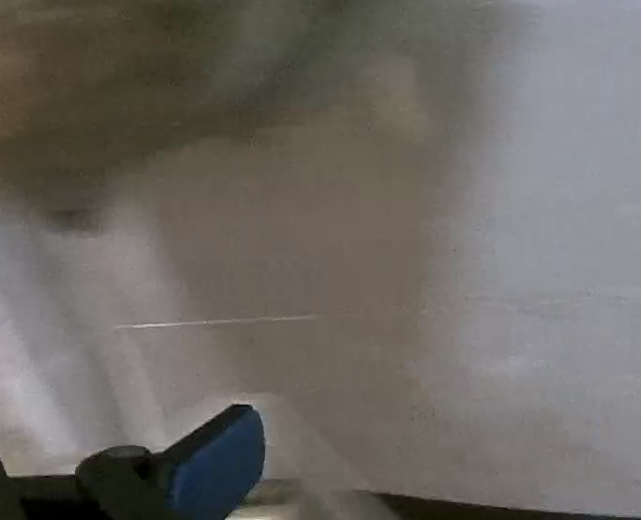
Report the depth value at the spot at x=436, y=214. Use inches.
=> I'd say 13.3 inches.
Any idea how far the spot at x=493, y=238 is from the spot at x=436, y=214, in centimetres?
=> 3.2 centimetres or so.
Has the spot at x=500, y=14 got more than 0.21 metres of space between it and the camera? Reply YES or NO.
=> YES
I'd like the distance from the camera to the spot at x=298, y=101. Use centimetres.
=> Its depth is about 36.4 centimetres.
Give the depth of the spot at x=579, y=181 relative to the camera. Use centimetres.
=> Approximately 28.1 centimetres.
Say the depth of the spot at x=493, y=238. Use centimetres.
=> The depth is 32.3 centimetres.
